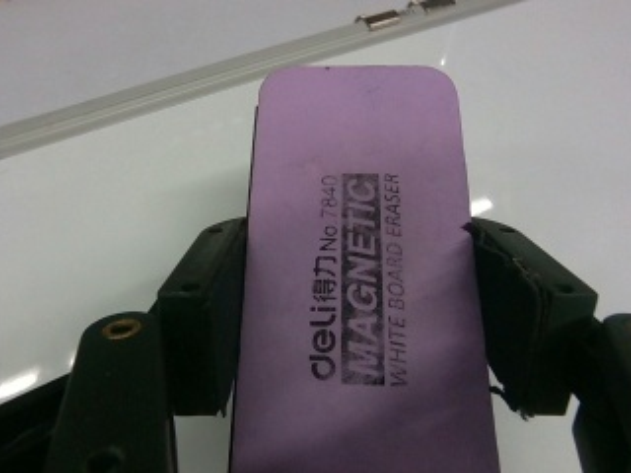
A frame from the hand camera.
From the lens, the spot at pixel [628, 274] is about 16.3 centimetres away.
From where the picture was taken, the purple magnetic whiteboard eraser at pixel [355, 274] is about 8.4 centimetres away.
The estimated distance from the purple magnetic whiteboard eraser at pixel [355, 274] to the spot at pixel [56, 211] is 14.5 centimetres.
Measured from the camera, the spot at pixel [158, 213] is 17.3 centimetres away.
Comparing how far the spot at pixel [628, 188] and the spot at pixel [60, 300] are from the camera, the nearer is the spot at pixel [60, 300].
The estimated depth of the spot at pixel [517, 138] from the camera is 19.2 centimetres.
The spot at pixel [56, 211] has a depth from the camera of 17.3 centimetres.
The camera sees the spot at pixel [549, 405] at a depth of 7.0 centimetres.
